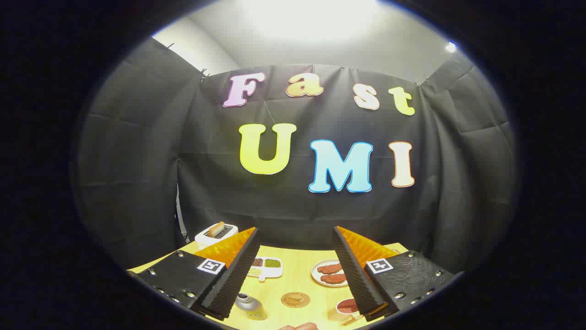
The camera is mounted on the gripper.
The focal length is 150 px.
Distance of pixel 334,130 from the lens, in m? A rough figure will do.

0.72

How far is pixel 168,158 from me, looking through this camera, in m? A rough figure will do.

0.67

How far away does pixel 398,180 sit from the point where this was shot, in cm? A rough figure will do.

69

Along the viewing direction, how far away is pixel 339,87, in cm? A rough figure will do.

74

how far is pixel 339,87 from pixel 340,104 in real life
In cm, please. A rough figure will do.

15

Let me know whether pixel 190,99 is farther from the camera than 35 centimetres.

Yep

